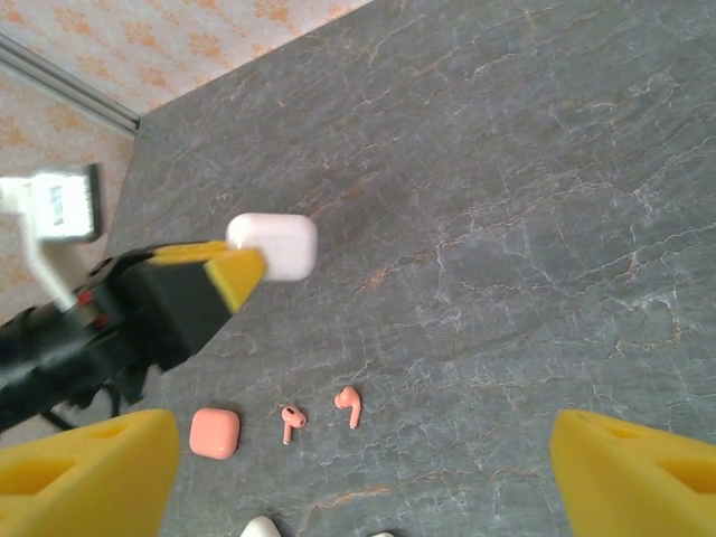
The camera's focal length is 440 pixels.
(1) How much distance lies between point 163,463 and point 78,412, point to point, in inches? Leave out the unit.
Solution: 26.2
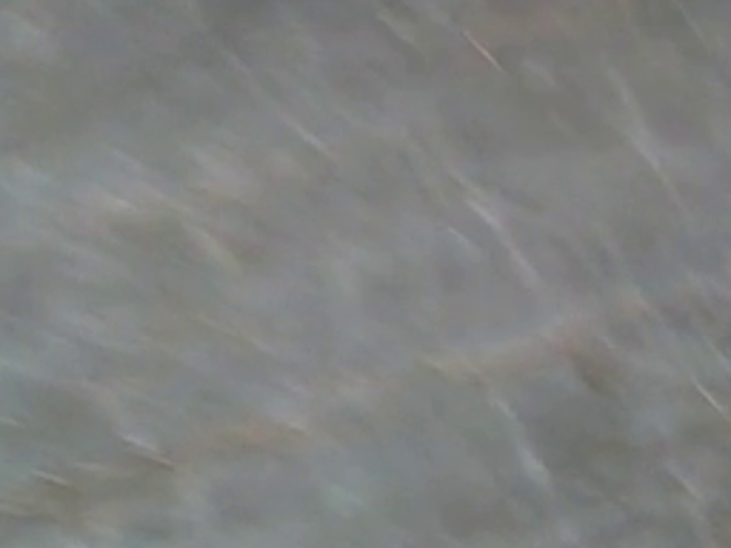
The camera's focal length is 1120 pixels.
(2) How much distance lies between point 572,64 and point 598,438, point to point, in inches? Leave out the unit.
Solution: 3.1
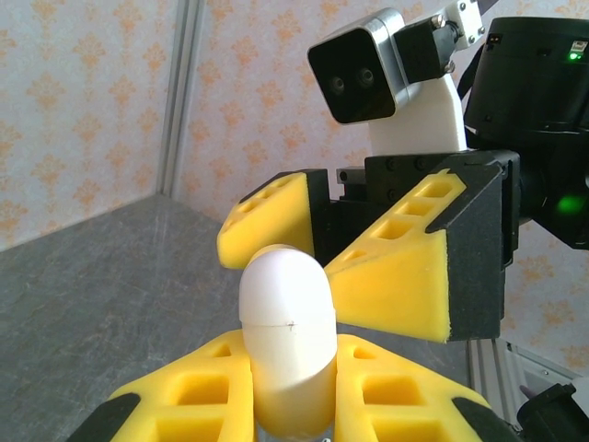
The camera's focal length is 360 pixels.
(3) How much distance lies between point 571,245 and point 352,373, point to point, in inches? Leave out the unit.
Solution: 8.4
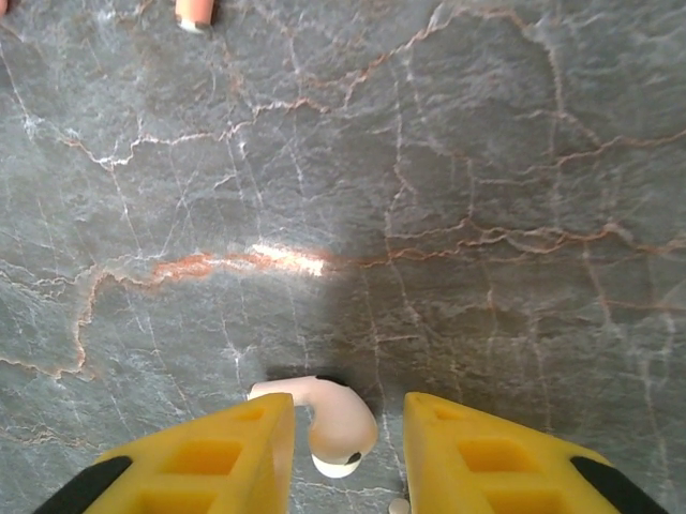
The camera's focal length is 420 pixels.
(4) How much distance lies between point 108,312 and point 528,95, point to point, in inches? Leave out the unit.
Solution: 4.7
